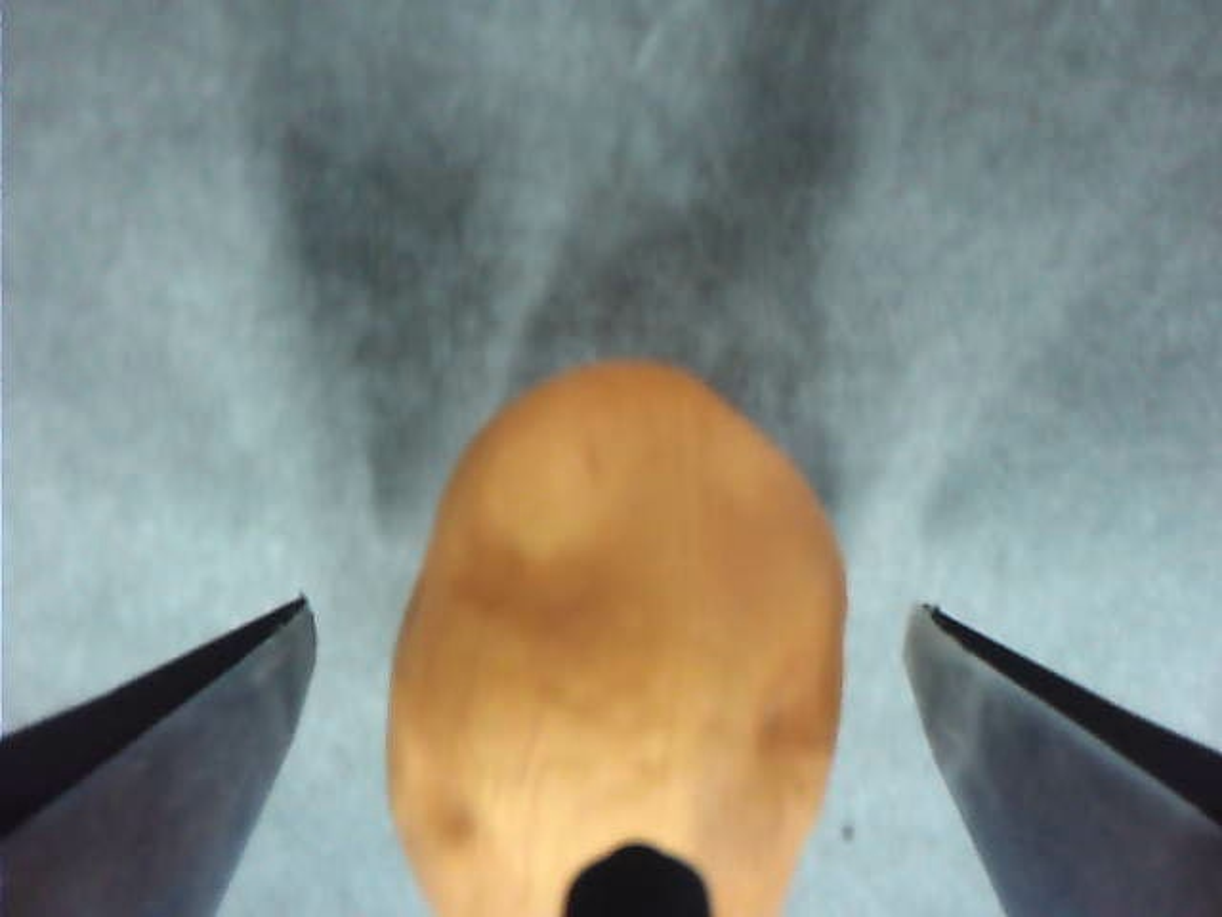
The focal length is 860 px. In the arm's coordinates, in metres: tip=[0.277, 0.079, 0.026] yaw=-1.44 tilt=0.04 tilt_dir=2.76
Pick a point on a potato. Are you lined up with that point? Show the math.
Potato: at (617, 640)
Spot straight below the gripper: (625, 621)
Gap right in the image ≈ 0.000 m
Gap up in the image ≈ 0.022 m (measured in the arm's xy plane; from this camera angle, the point appears below the landing spot)
Image right, in the arm's axes = (cos(yaw), sin(yaw)) = (cos(-1.44), sin(-1.44)) = (0.130, -0.991)
Image up, in the arm's axes = (-sin(yaw), cos(yaw)) = (0.991, 0.130)
Move = gap right × image right + gap up × image up = 0.000 × (0.130, -0.991) + 0.022 × (0.991, 0.130) = (0.022, 0.003) m
Goal = tip + move = (0.277, 0.079) + (0.022, 0.003) = (0.299, 0.082) m
Length of the move = √(0.022² + 0.003²) = 0.022 m
Lined up (within 0.02 m)? 0.022 ≥ 0.02, so no
